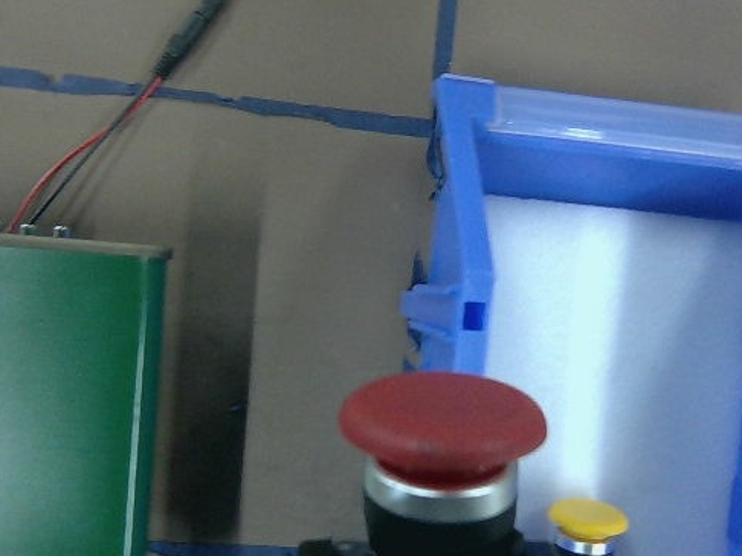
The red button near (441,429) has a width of 3.8 cm.
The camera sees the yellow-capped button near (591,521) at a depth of 34.4 cm.
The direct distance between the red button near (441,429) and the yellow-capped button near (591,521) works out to 24.6 cm.
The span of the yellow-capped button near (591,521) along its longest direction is 3.8 cm.
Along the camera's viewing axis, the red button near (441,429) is 12.9 cm out.
